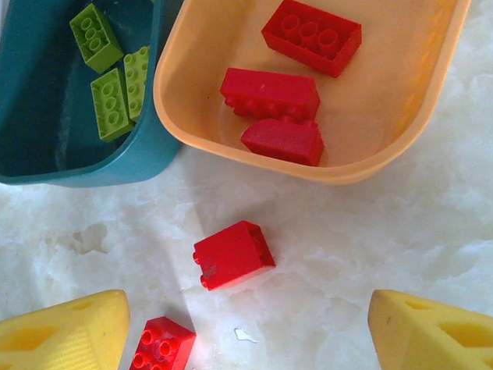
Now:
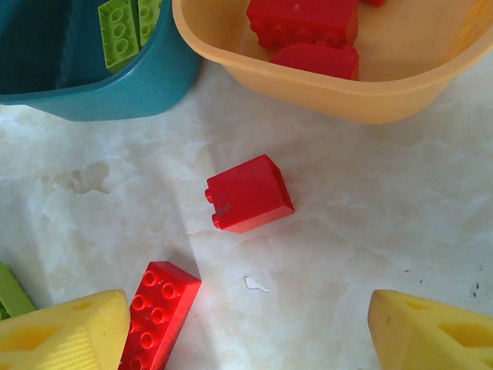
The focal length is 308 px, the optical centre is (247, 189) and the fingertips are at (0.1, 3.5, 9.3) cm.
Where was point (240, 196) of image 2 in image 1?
[224, 259]
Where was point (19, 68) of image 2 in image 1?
[21, 145]
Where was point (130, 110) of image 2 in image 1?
[124, 178]
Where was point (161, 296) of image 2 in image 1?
[158, 353]
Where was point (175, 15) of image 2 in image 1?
[157, 107]
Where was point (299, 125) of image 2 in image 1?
[274, 185]
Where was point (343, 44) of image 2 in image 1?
[305, 118]
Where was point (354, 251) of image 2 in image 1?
[330, 301]
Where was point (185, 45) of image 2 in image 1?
[167, 132]
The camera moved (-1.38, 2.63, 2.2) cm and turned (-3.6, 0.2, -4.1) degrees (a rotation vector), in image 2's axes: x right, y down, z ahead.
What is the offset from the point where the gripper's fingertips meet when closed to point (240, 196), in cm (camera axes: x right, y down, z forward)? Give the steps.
In image 1: (224, 259)
Lens distortion: small
Corrected for the turn = (224, 259) rotated by (3.6, -0.2, 4.1) degrees = (219, 237)
Disparity in y = 237 - 196 = 41 px
Pixels from centre = 237 - 189 = 48 px
Depth = (focal length * move down - pixels from centre * move ahead) / disparity = (308 * 2.63 - 48 * 2.2) / 41 = (810.04 - 105.6) / 41 = 704.44 / 41 = 17.2 cm
Right of the camera = (x - centre x) * depth / focal length = (240 - 247) * 17.2 / 308 = -0.4 cm
Down from the camera = (y - centre y) * depth / focal length = (196 - 189) * 17.2 / 308 = 0.4 cm
From the fingertips = (right, down, depth) - fingertips = (-0.4, 0.4, 17.2) - (0.1, 3.5, 9.3) = (-0.5, -3.1, 7.9) cm
If I closed now, would that point be between the fingertips? no
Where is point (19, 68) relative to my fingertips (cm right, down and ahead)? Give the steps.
In image 1: (21, 145)
Lens distortion: small
Corrected for the turn = (21, 145) rotated by (3.6, -0.2, 4.1) degrees = (21, 108)
Disparity in y = 108 - 68 = 40 px
Pixels from centre = 108 - 189 = -81 px
Depth = (focal length * move down - pixels from centre * move ahead) / disparity = (308 * 2.63 - (-81) * 2.2) / 40 = (810.04 - (-178.2)) / 40 = 988.24 / 40 = 24.7 cm
Right of the camera ~ -18.6 cm
Down from the camera ~ -9.9 cm
From the fingertips = (right, down, depth) - fingertips = (-18.6, -9.9, 24.7) - (0.1, 3.5, 9.3) = (-18.7, -13.4, 15.4) cm
If I closed now, would that point be between the fingertips? no
